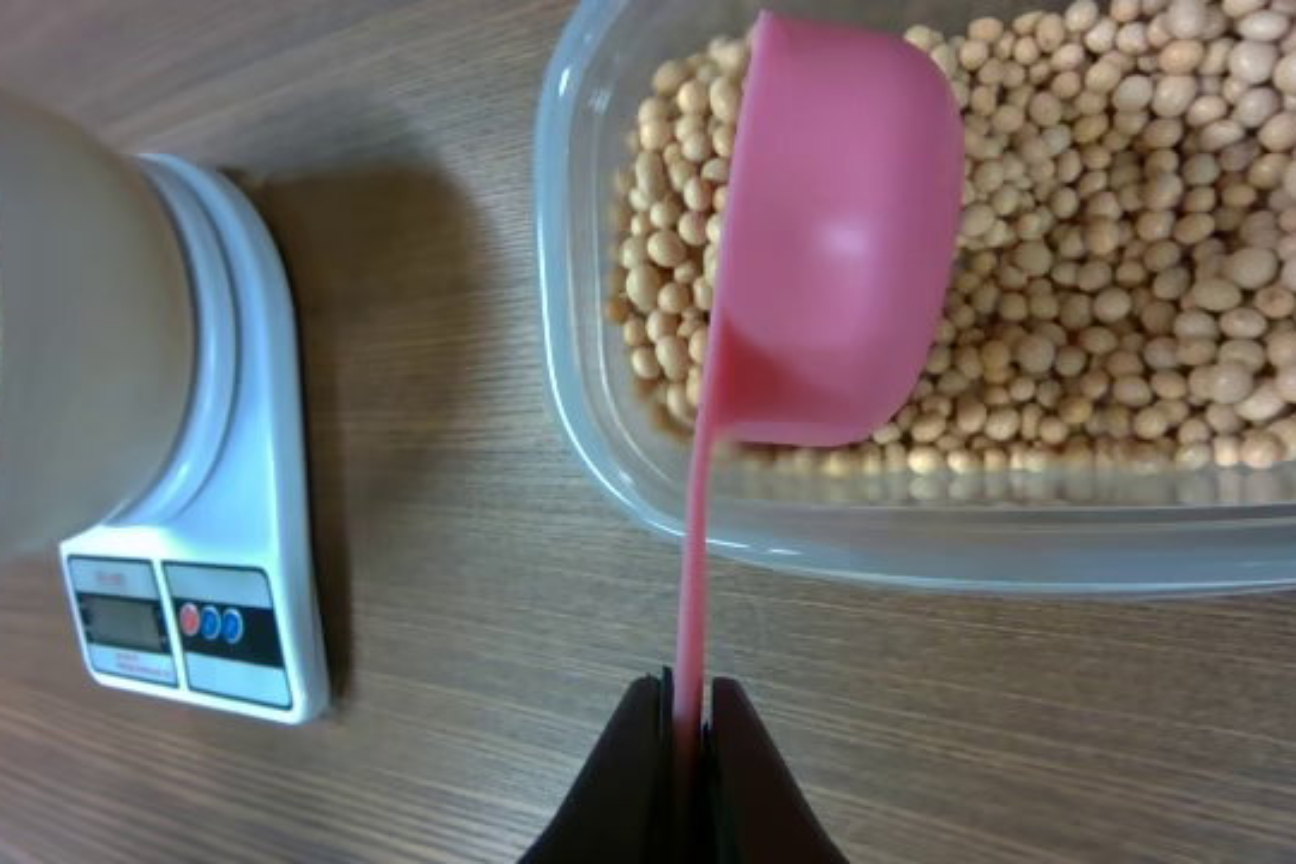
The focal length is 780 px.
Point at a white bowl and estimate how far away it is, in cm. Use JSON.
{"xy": [49, 224], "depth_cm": 20.9}
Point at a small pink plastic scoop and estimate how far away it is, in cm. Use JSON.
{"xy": [843, 212], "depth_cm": 11.4}
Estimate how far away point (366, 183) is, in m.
0.277
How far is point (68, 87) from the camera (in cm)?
36.4
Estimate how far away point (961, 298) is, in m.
0.154
